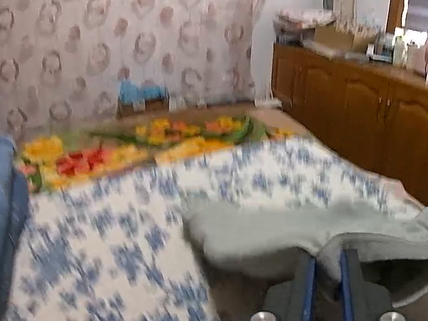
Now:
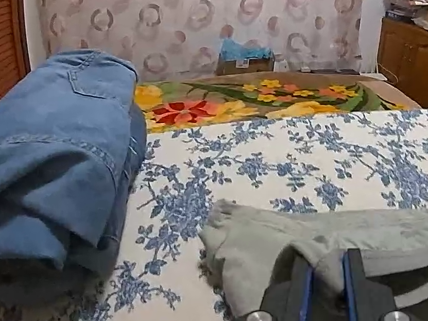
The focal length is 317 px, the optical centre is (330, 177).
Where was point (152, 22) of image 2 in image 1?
[54, 70]
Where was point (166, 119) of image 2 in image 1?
[66, 170]
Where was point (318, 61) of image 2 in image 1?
[213, 94]
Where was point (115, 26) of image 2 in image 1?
[20, 75]
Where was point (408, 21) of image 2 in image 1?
[296, 45]
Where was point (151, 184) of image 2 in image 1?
[30, 241]
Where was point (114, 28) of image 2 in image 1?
[20, 77]
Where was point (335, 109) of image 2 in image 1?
[219, 144]
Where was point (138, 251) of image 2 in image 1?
[23, 298]
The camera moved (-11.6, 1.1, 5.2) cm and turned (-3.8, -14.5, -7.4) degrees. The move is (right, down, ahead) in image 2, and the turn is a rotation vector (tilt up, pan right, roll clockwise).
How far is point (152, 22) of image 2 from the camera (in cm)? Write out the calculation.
Match in image 1: (54, 70)
Lens distortion: too large to triangulate
Depth by eye: about 153.9 cm
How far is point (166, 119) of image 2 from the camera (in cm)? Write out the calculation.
Match in image 1: (66, 170)
Lens distortion: too large to triangulate
Depth by eye: about 98.8 cm
